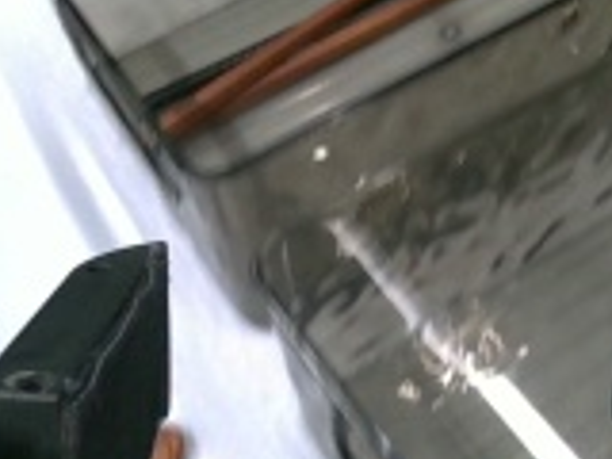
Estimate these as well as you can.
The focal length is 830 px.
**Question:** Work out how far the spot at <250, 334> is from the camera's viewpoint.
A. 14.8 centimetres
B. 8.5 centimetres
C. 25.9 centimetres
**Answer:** C

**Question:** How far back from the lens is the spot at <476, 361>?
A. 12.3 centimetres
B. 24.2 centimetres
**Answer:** B

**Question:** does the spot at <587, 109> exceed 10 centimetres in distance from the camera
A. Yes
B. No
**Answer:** A

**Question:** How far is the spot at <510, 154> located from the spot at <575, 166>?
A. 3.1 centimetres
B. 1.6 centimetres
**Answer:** A

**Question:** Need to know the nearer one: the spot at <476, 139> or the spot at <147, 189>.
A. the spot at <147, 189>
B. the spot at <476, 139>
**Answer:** B

